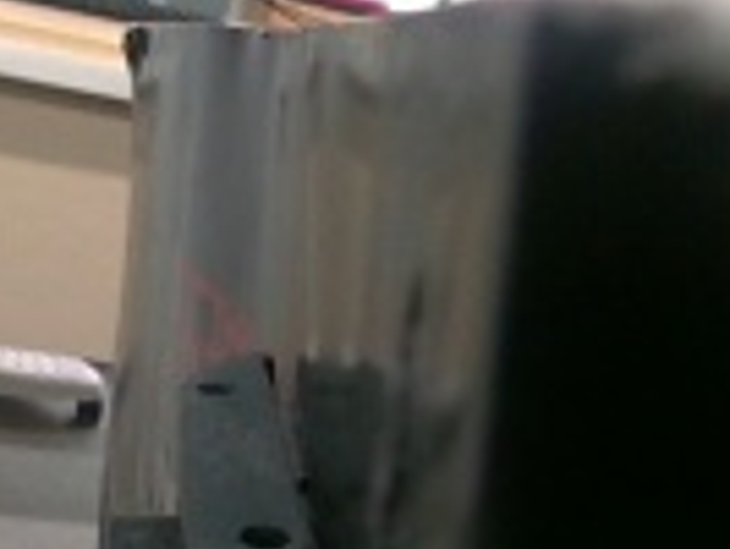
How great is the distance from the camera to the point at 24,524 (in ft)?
5.578

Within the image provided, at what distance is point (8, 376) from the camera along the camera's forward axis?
1952mm

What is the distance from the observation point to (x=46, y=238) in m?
1.490

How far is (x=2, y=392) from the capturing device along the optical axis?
196.4cm

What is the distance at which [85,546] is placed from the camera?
1.695 m
